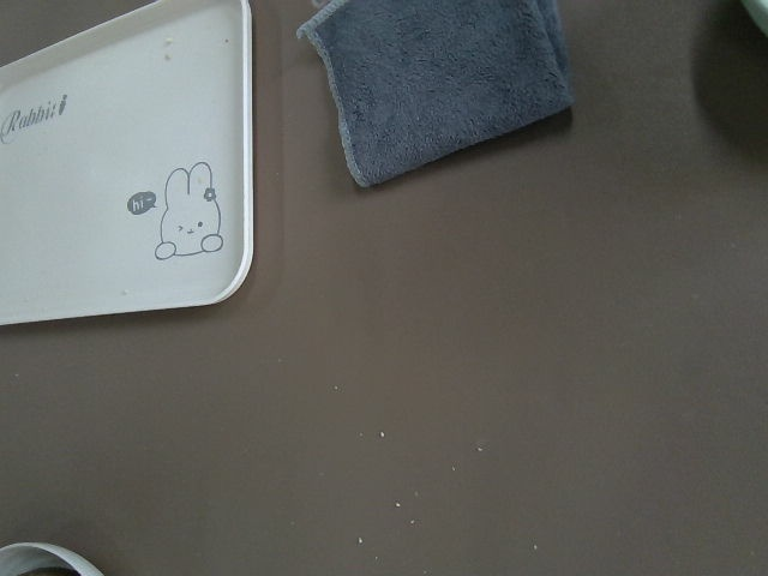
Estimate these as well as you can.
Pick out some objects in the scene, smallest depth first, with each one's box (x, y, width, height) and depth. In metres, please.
gray cloth: [298, 0, 274, 186]; 0.307 m
white rabbit tray: [0, 0, 253, 324]; 0.412 m

